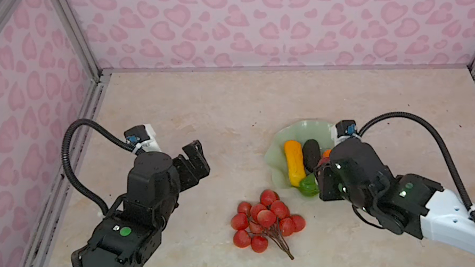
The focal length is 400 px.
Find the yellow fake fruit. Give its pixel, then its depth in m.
(296, 169), 0.959 m
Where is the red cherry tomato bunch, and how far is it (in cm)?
(253, 225), 87.8 cm
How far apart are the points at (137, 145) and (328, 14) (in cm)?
69.0
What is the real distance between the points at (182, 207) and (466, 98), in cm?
85.7
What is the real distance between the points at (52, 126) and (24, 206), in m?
0.217
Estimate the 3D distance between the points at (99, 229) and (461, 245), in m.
0.498
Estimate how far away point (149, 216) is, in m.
0.592
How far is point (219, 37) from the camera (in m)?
1.182
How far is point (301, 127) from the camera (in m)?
1.023
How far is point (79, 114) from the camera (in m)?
1.192
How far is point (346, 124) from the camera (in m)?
0.734
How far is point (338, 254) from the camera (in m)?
0.874
